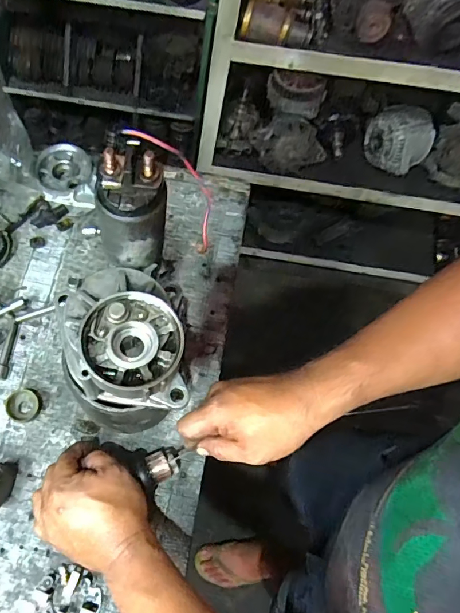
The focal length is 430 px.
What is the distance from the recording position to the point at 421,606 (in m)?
0.259

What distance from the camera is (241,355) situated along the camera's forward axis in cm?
182.7

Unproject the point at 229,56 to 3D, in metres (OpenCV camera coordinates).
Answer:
(-0.025, -0.493, 0.988)

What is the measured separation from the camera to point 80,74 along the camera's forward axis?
53.78 inches

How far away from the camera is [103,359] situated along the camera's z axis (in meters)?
0.319

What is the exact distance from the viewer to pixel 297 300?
1758mm

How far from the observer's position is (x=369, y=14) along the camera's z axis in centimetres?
95.2

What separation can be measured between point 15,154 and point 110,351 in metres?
0.415

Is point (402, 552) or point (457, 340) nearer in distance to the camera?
point (402, 552)

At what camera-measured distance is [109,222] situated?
1.060ft

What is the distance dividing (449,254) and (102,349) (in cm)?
166.2

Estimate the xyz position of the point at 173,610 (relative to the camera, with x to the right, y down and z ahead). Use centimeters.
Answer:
(-4.5, 23.9, 29.7)

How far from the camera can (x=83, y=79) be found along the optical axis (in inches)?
54.21

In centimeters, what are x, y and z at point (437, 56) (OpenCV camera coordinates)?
(37.2, -45.9, 101.4)

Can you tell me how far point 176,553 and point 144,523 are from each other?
0.319 feet

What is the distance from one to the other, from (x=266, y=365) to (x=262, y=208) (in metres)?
0.649

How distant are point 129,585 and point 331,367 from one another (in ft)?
0.849

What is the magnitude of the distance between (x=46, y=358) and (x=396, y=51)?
0.915 meters

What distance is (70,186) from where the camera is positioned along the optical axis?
59.9 cm
